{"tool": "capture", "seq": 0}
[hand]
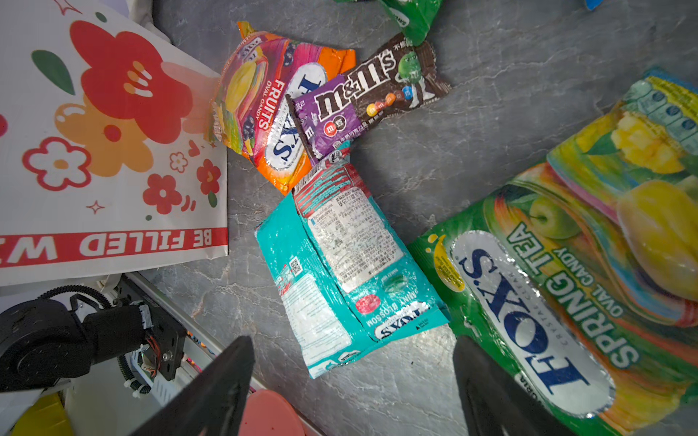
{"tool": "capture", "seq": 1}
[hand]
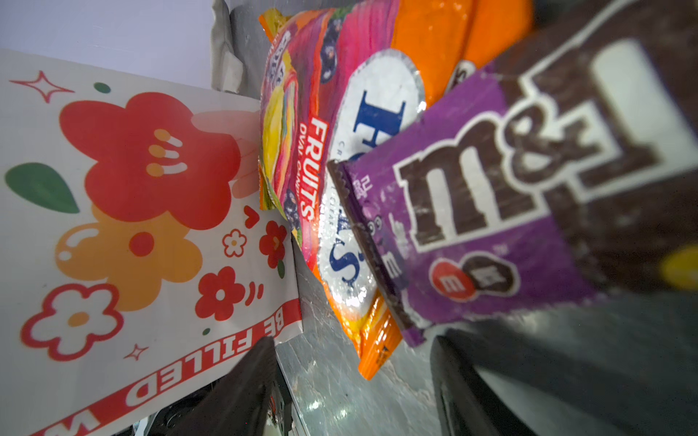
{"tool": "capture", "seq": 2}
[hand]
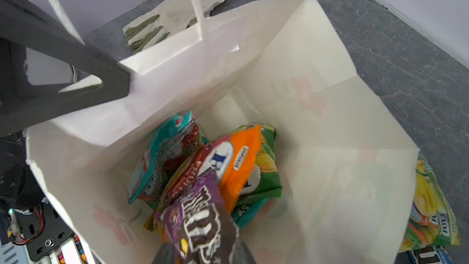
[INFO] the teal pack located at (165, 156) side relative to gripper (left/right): Left
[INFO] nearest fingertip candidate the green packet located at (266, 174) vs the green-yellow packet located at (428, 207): The green packet
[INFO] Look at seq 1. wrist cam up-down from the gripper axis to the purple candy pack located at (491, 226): Up 0.06 metres
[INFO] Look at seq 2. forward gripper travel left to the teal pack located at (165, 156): 0.17 metres
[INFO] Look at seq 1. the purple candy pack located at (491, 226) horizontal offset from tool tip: Right 0.03 metres
